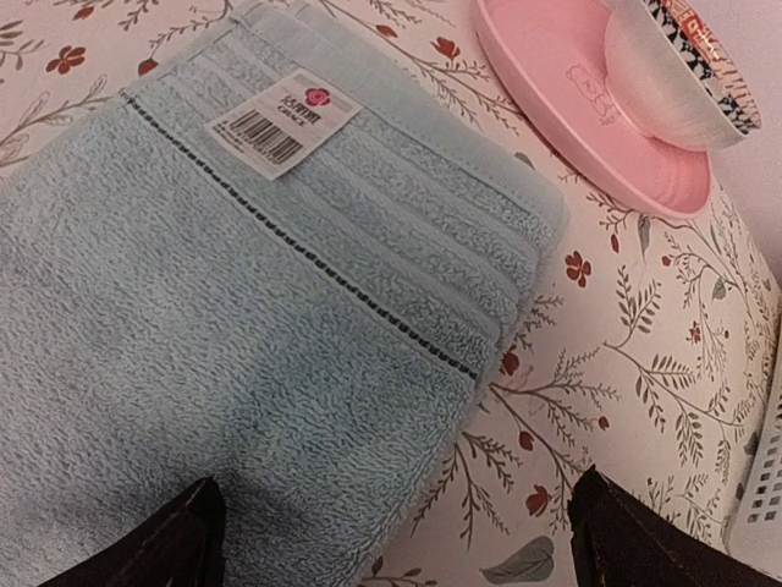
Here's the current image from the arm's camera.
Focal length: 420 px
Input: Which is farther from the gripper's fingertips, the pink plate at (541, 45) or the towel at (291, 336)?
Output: pink plate
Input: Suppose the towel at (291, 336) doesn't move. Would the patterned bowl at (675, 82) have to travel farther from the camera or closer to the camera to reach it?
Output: closer
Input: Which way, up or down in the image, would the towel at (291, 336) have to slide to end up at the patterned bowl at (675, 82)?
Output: up
